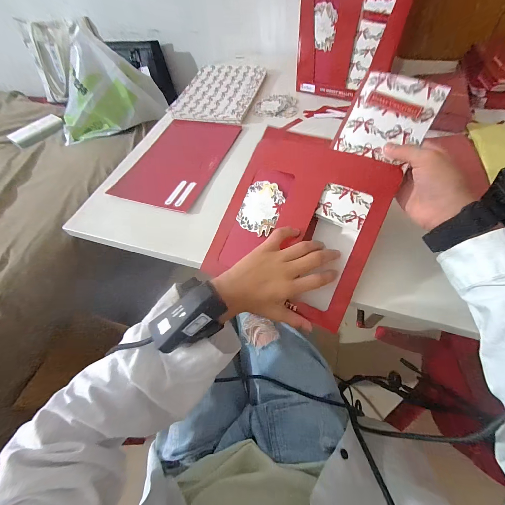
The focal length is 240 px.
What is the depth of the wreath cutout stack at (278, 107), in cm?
56.2
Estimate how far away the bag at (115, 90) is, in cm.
69.9
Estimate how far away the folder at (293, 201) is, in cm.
31.8
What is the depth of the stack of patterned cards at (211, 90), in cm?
60.6
